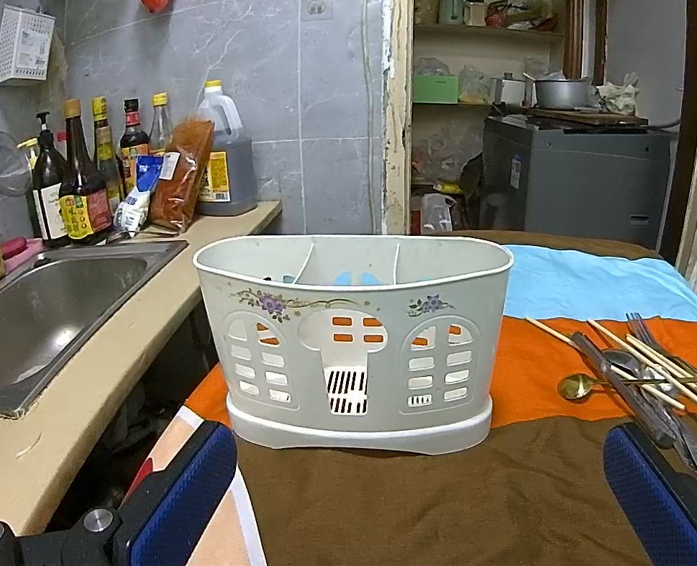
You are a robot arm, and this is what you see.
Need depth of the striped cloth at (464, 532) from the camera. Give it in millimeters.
about 211 mm
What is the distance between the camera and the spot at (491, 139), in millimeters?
about 1463 mm
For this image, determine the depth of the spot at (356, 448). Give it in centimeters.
about 27.9 cm
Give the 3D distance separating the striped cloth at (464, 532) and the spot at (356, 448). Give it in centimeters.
about 9.3 cm
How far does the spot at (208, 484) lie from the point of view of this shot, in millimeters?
about 93 mm
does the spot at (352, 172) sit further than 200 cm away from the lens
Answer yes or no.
no
